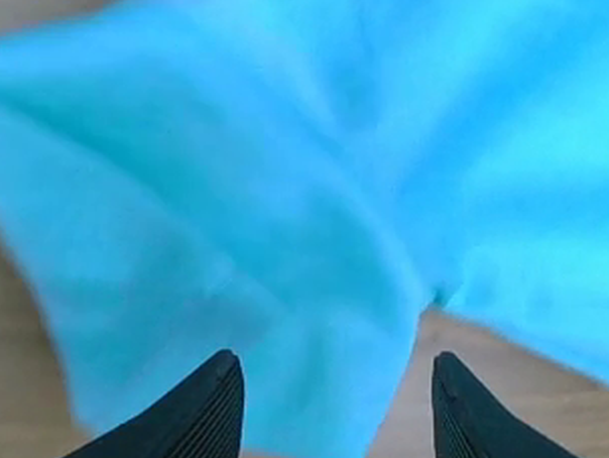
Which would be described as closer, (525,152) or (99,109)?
(99,109)

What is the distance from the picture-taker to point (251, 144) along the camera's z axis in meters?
0.212

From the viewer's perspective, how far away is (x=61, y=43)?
194mm

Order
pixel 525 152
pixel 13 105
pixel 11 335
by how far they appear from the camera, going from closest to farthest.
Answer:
pixel 13 105 → pixel 11 335 → pixel 525 152

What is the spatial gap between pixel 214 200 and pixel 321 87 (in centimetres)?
4.4

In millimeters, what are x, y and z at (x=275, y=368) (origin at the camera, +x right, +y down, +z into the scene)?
(-8, 40, 226)

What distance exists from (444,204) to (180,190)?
0.085 metres

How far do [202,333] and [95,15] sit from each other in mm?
87

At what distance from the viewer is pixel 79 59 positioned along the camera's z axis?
196 millimetres

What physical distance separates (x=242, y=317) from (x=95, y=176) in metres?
0.055

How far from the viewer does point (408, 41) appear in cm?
22.7

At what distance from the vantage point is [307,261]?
0.731ft

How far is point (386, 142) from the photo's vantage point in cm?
23.2

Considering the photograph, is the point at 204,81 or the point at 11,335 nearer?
the point at 204,81

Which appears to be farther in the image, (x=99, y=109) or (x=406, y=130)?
(x=406, y=130)

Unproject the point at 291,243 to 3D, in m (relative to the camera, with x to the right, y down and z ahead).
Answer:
(-0.003, 0.004, 0.221)

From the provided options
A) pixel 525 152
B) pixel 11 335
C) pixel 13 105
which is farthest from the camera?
pixel 525 152

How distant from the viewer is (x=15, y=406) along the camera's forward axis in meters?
0.230

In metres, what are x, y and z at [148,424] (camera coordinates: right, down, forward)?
(-0.021, 0.026, 0.107)

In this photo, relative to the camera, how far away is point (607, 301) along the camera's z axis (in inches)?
10.88

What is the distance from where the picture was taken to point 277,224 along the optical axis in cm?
21.9

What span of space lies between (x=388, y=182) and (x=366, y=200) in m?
0.014

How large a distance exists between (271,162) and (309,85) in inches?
0.98
